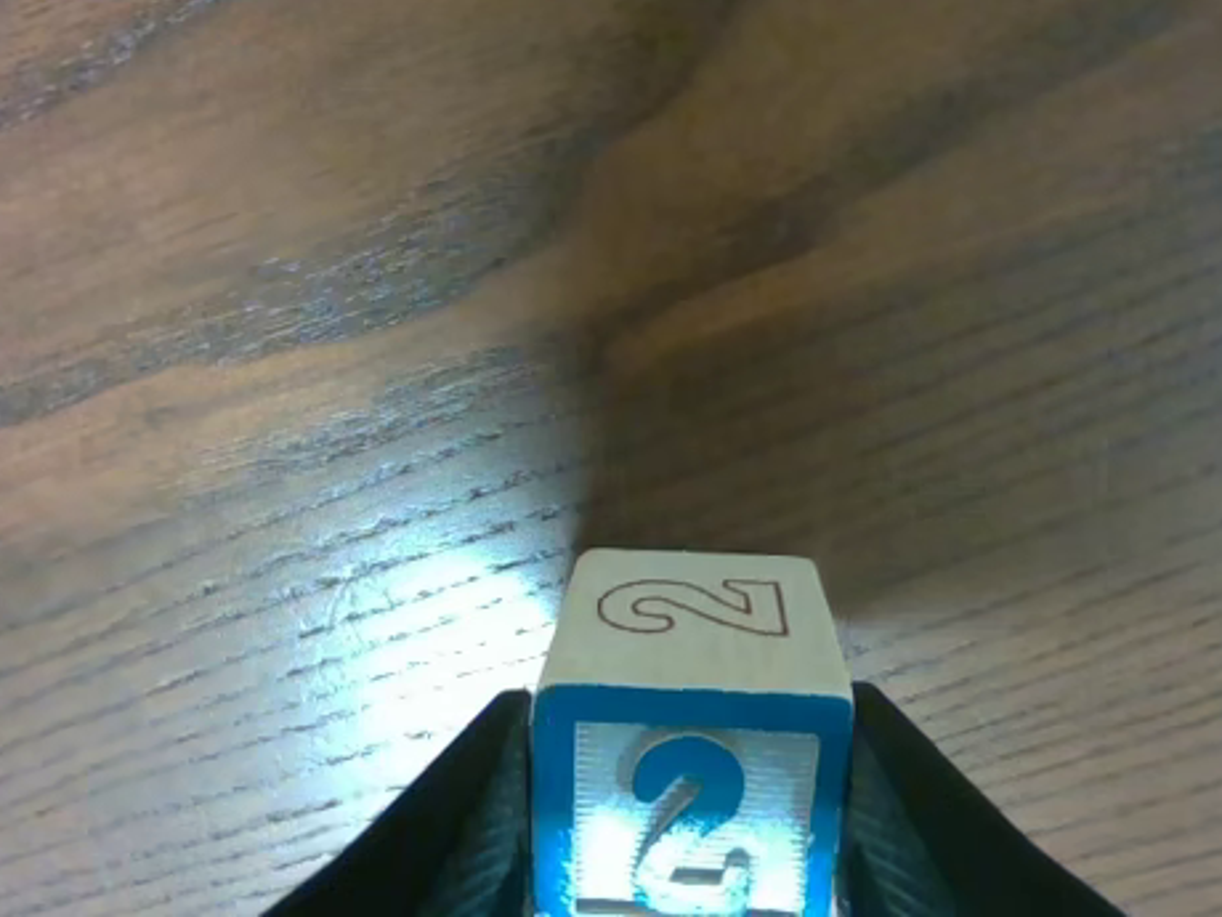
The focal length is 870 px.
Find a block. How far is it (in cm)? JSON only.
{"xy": [692, 726], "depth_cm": 8.0}
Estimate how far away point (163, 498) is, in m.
0.109
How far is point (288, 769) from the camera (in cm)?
12.0
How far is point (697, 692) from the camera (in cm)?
8.0
